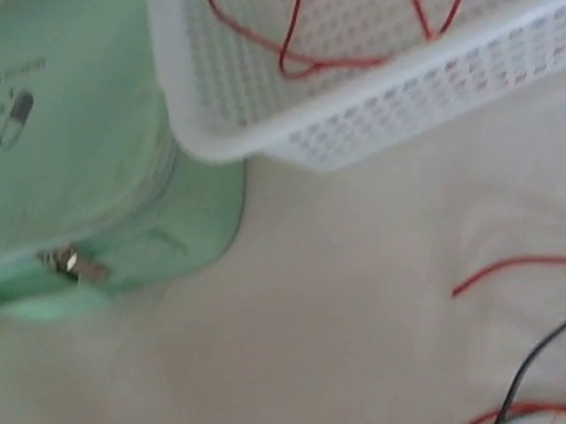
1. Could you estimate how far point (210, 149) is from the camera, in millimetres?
315 mm
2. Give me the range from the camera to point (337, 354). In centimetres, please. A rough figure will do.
35 cm
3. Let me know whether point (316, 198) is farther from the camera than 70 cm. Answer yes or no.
No
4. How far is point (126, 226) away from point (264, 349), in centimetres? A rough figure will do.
11 cm
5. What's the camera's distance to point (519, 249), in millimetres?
330 mm
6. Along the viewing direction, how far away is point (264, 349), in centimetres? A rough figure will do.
38 cm
